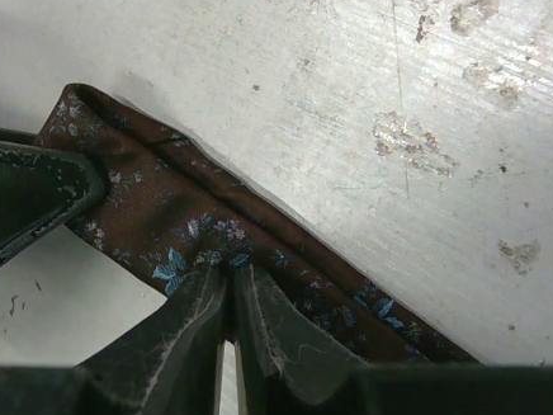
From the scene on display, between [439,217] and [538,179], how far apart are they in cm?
2.3

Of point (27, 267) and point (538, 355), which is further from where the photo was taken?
point (27, 267)

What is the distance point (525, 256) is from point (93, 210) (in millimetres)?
114

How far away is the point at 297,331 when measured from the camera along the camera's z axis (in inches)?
3.72

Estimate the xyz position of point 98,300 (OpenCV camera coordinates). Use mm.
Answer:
(-60, 31, 182)

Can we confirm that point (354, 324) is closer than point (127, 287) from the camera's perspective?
Yes

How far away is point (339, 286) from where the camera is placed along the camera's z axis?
143 millimetres

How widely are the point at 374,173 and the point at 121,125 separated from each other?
0.075 meters

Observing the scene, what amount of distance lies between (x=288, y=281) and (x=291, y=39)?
64 millimetres

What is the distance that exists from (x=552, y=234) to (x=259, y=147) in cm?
7.5

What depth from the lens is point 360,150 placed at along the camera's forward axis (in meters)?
0.142

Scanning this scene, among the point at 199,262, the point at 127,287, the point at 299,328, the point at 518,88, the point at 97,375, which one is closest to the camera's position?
the point at 97,375

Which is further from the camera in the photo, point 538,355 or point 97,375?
point 538,355

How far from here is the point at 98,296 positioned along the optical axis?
0.597ft

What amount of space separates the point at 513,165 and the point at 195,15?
0.309 ft

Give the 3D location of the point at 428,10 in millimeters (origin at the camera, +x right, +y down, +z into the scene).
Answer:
(36, -46, 132)

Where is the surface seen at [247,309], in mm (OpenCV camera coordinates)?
(-6, 21, 116)

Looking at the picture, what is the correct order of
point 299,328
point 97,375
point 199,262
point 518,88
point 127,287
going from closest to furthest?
point 97,375, point 299,328, point 518,88, point 199,262, point 127,287

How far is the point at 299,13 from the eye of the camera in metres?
0.145

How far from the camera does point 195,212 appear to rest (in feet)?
0.490

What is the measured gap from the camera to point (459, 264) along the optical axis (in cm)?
13.5

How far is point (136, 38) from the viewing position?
0.167m

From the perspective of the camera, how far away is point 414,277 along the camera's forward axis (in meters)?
0.139
